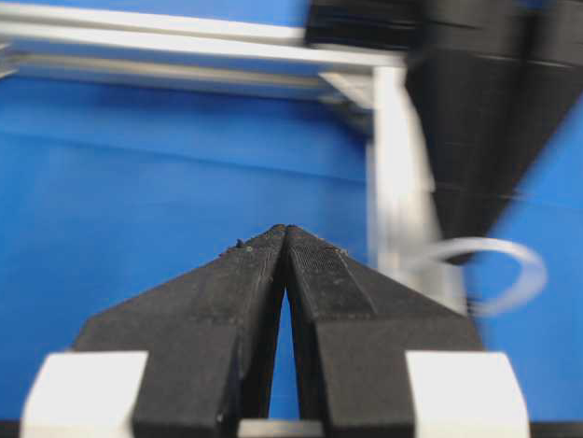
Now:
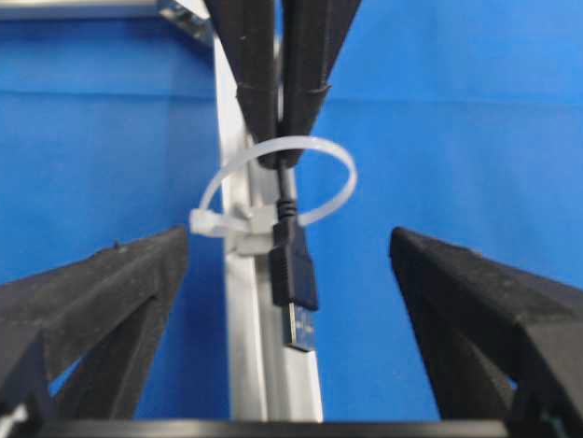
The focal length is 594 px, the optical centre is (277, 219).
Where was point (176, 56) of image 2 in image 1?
[331, 139]
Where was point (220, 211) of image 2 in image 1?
hidden
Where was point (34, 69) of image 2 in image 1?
[201, 137]
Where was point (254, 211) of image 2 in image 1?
hidden
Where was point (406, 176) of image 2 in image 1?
[554, 283]
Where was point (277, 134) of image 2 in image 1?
[461, 232]
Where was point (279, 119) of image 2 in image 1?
[465, 218]
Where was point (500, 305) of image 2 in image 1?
on the gripper
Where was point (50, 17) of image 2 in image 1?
[218, 91]
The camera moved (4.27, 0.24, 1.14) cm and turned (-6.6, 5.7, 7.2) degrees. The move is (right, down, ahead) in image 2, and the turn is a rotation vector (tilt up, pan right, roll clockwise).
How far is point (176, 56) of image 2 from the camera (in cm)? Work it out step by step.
Match in image 1: (331, 139)
Lens distortion: small
Without the rotation = (331, 139) rotated by (6.6, -5.7, -7.2) degrees = (257, 66)
Parallax in x = 257 - 176 = 81 px
Pixels from centre = 257 - 277 = -20 px
Depth = (focal length * move right - pixels from centre * move ahead) / parallax = (594 * 4.27 - (-20) * 1.14) / 81 = (2536.38 - (-22.8)) / 81 = 2559.18 / 81 = 31.6 cm
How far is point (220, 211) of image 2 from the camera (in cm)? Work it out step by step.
Match in image 1: hidden, so can't triangulate
Depth by eye: about 25.3 cm
